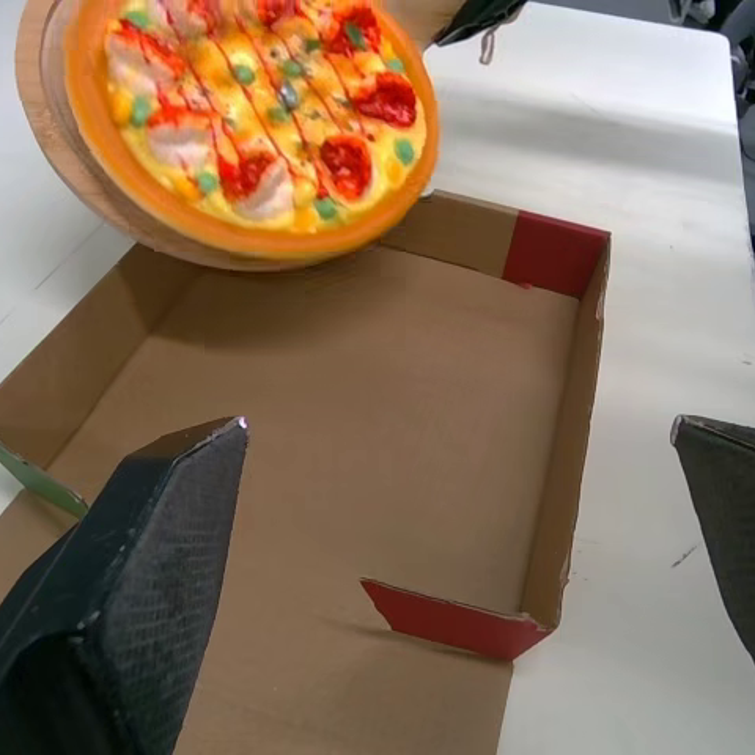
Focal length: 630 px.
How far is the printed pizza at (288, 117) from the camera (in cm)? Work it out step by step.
Real span ≈ 14.4 cm
Edges: (112, 117), (425, 117)
Apparent span = 425 − 112 = 313 px
Depth = focal length × real span ÷ apparent span = 630 × 14.4 ÷ 313 = 29.0 cm
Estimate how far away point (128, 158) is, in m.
0.255
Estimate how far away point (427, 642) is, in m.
0.228
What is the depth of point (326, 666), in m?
0.222
